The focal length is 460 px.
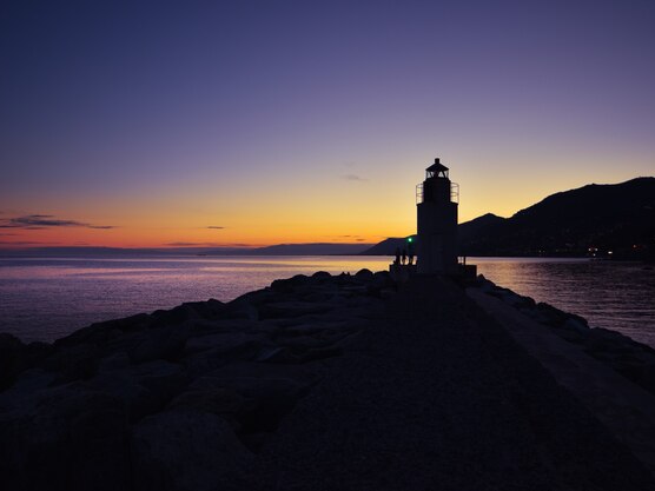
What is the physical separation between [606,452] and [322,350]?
4769 mm

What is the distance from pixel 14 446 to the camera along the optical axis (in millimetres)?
4158

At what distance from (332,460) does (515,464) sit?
1439 millimetres

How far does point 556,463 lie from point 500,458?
1.79ft

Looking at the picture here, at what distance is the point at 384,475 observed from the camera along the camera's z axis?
347 cm

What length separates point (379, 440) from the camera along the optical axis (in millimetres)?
4054

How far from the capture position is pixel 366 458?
3753 mm

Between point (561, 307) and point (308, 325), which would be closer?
point (308, 325)

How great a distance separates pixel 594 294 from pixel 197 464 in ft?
136

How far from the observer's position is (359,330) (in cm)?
1023

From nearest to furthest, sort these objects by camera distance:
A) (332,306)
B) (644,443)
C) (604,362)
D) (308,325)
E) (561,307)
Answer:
(644,443) < (604,362) < (308,325) < (332,306) < (561,307)

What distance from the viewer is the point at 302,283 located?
25174 mm

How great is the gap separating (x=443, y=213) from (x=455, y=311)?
12.8 meters

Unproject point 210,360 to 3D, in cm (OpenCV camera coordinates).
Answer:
(-190, 188, 755)

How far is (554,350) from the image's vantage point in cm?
885

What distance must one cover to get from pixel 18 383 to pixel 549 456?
29.5ft

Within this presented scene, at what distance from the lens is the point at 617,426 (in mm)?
4968

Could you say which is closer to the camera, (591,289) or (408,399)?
(408,399)

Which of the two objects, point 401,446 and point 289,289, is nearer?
point 401,446

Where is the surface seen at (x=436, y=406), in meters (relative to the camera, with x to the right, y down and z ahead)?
(1.16, 1.71, 4.84)

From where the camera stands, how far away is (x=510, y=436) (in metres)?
4.06

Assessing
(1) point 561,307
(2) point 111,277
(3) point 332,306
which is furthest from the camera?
(2) point 111,277

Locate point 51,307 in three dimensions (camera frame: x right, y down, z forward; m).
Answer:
(-17.10, 3.88, 29.02)
